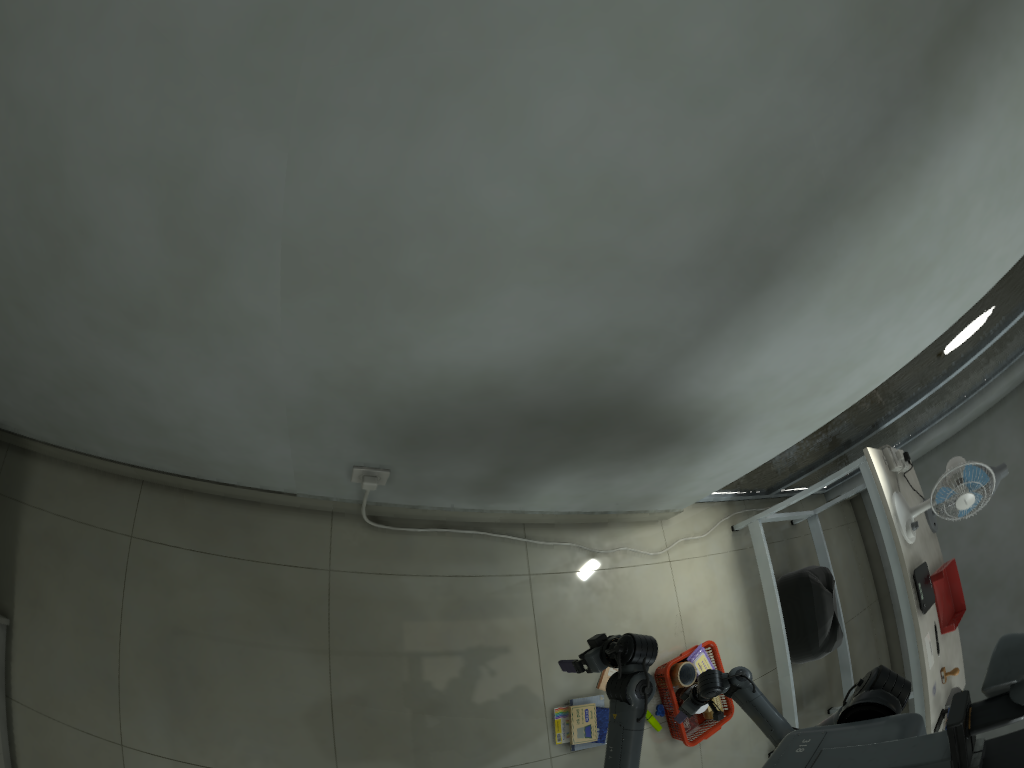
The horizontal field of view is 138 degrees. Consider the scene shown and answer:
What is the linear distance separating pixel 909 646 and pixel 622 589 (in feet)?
3.59

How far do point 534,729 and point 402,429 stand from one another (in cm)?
96.6

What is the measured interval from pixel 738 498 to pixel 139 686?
7.711ft

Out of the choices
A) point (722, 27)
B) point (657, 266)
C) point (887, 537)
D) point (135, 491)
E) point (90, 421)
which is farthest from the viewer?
point (887, 537)

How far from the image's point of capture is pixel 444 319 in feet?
1.76

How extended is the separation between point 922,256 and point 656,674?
1.41 m

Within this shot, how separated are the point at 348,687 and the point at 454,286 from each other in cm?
102.6

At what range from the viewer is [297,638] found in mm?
867

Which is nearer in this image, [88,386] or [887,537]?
[88,386]

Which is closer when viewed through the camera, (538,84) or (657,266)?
(538,84)

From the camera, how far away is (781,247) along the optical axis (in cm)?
46.7

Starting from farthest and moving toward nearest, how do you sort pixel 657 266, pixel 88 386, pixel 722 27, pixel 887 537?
pixel 887 537, pixel 88 386, pixel 657 266, pixel 722 27

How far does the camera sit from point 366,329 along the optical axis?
1.749 ft

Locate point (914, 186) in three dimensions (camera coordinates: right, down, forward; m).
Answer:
(0.566, -0.278, 0.360)

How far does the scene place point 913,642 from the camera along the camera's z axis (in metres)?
0.76

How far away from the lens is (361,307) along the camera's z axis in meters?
0.50

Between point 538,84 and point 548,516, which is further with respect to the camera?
point 548,516

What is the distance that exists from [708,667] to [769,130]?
1519mm

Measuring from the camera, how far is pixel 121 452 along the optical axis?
0.76 meters

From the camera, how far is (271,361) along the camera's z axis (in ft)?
1.84

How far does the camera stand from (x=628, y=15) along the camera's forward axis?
0.807ft

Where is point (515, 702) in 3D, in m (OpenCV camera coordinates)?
(0.010, 0.907, 0.979)

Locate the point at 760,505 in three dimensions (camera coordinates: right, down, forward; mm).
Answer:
(1260, 616, 1850)
